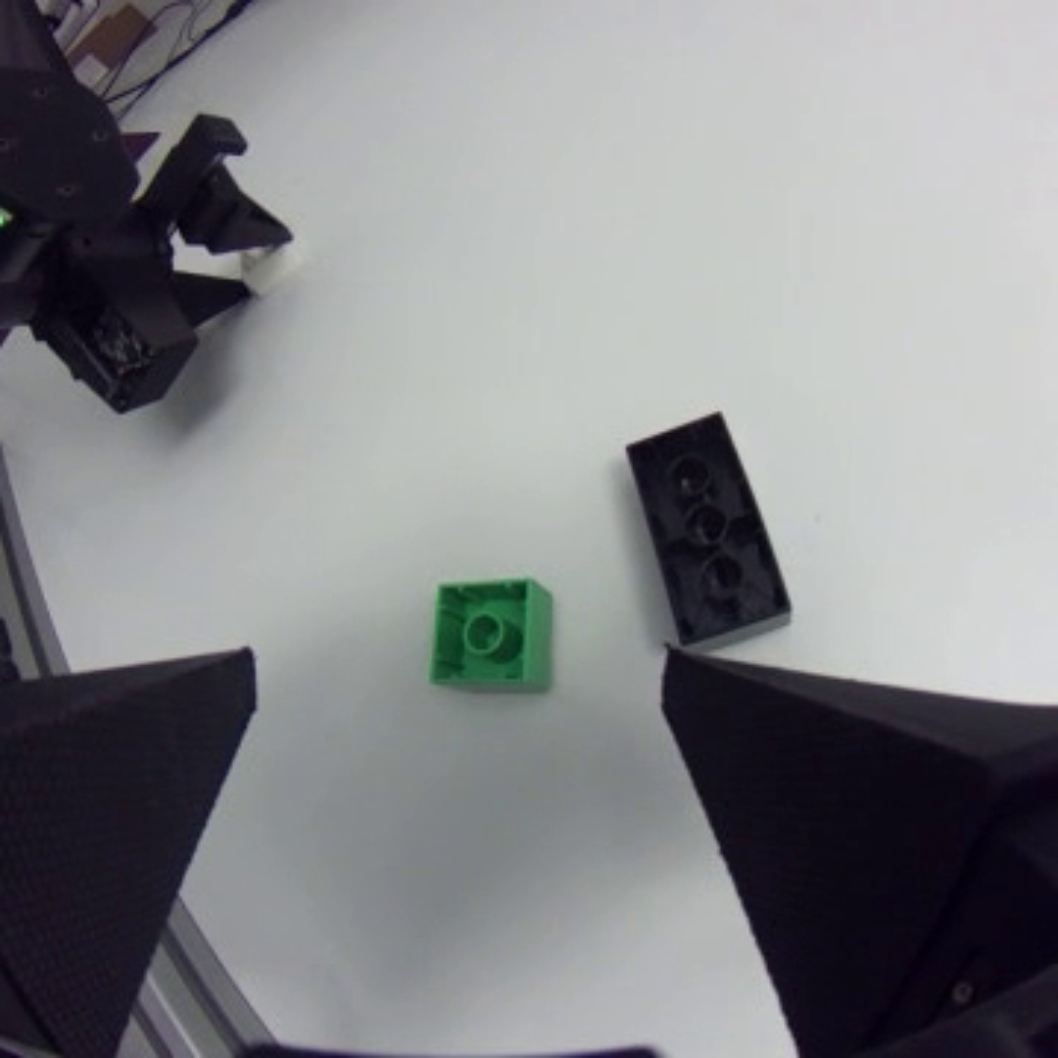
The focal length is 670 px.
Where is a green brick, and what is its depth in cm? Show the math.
Location: (489, 656)
Edges: (489, 690), (493, 584)
Size in pixels = sqrt((493 - 489)^2 + (690 - 584)^2) = 106 px
Real size ≈ 3.3 cm
Depth = focal length * real size / size in pixels = 670 * 3.3 / 106 = 20.9 cm
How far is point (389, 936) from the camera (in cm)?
18.8
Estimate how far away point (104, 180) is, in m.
0.184
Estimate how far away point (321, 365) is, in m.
0.311
